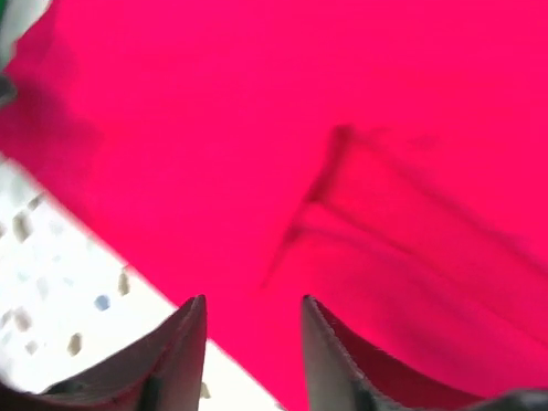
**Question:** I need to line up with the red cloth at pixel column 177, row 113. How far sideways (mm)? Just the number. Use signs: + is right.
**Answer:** -41

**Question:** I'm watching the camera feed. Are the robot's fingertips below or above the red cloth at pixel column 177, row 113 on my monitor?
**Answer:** below

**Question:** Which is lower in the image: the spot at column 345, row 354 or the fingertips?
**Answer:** the spot at column 345, row 354

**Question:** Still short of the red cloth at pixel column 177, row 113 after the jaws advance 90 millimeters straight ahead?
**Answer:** yes

